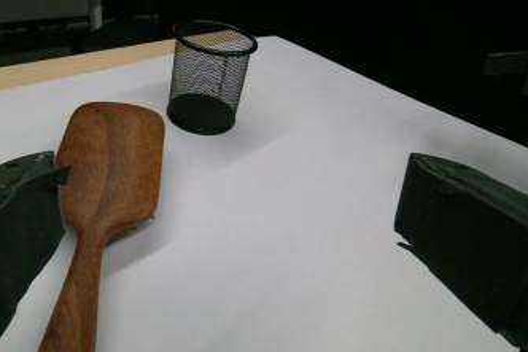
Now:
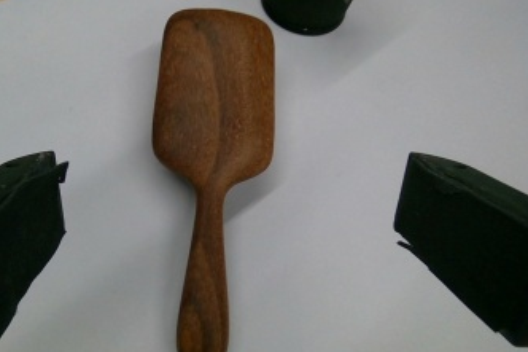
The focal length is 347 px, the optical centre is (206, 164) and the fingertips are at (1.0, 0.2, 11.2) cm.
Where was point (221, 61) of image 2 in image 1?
[115, 133]
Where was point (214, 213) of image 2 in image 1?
[91, 252]
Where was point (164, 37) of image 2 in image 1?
[70, 120]
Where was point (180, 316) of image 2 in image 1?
out of view
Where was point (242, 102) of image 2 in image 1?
[129, 162]
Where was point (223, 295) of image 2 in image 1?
[89, 331]
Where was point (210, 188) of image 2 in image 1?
[90, 229]
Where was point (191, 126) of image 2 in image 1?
[80, 179]
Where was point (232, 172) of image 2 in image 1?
[114, 216]
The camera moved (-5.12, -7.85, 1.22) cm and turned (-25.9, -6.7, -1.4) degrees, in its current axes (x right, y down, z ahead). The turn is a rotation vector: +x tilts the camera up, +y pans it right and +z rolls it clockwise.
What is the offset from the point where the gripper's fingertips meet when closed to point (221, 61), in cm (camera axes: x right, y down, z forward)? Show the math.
In image 1: (115, 133)
Lens distortion: small
Corrected for the turn = (115, 133) rotated by (25.9, 6.7, 1.4) degrees = (150, -44)
Disparity in y = -44 - 61 = -105 px
Pixels from centre = -44 - 164 = -208 px
Depth = (focal length * move down - pixels from centre * move ahead) / disparity = (347 * (-7.85) - (-208) * 1.22) / (-105) = (-2723.95 - (-253.76)) / (-105) = -2470.19 / (-105) = 23.5 cm
Right of the camera = (x - centre x) * depth / focal length = (221 - 206) * 23.5 / 347 = 1.0 cm
Down from the camera = (y - centre y) * depth / focal length = (61 - 164) * 23.5 / 347 = -7.0 cm
From the fingertips = (right, down, depth) - fingertips = (1.0, -7.0, 23.5) - (1.0, 0.2, 11.2) = (0.0, -7.2, 12.3) cm
Between the fingers? no
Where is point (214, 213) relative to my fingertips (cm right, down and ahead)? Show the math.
In image 1: (91, 252)
Lens distortion: small
Corrected for the turn = (91, 252) rotated by (25.9, 6.7, 1.4) degrees = (136, 90)
Disparity in y = 90 - 213 = -123 px
Pixels from centre = 90 - 164 = -74 px
Depth = (focal length * move down - pixels from centre * move ahead) / disparity = (347 * (-7.85) - (-74) * 1.22) / (-123) = (-2723.95 - (-90.28)) / (-123) = -2633.67 / (-123) = 21.4 cm
Right of the camera = (x - centre x) * depth / focal length = (214 - 206) * 21.4 / 347 = 0.5 cm
Down from the camera = (y - centre y) * depth / focal length = (213 - 164) * 21.4 / 347 = 3.0 cm
From the fingertips = (right, down, depth) - fingertips = (0.5, 3.0, 21.4) - (1.0, 0.2, 11.2) = (-0.5, 2.8, 10.2) cm
Between the fingers? no
